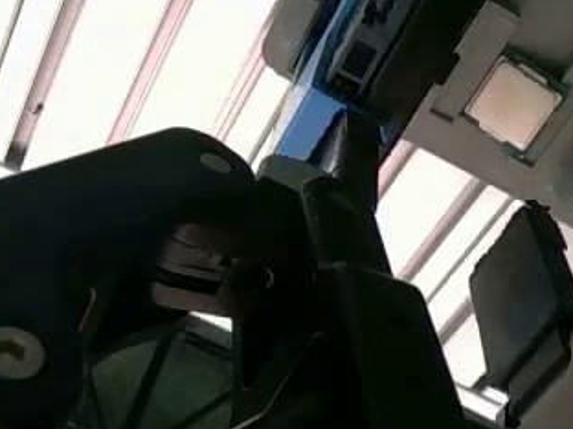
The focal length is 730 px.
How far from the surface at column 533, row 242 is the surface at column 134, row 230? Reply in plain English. The distance separating the surface at column 134, row 230 and the surface at column 533, row 242 is roughly 77 millimeters.
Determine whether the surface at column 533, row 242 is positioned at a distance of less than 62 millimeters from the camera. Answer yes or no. No.
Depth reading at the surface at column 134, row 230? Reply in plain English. From where the picture was taken, the surface at column 134, row 230 is about 92 millimeters away.
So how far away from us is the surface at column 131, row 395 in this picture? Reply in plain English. In camera coordinates, the surface at column 131, row 395 has a depth of 1455 millimeters.
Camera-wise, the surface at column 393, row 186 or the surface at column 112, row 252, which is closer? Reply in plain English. Between the surface at column 393, row 186 and the surface at column 112, row 252, the one closer to the camera is the surface at column 112, row 252.
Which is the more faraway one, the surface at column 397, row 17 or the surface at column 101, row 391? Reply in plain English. In this photo, of the surface at column 397, row 17 and the surface at column 101, row 391, the more distant one is the surface at column 101, row 391.
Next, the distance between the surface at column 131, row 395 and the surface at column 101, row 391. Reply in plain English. The surface at column 101, row 391 lies at a distance from the surface at column 131, row 395 of about 81 millimeters.
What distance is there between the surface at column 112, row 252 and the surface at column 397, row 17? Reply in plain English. A string stretched from the surface at column 112, row 252 to the surface at column 397, row 17 would measure 97 millimeters.
